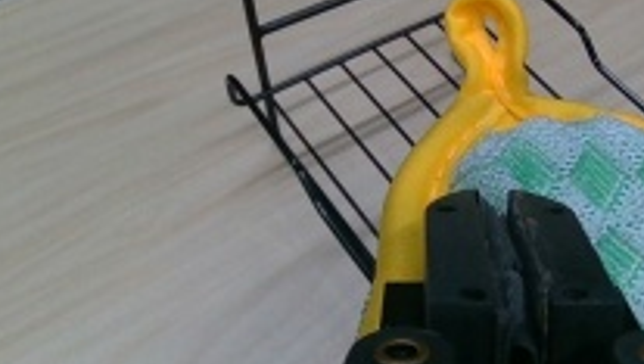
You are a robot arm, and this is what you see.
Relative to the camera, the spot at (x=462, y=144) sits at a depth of fifteen centimetres.
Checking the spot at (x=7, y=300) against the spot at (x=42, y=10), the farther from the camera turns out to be the spot at (x=42, y=10).
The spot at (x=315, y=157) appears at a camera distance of thirty-two centimetres.
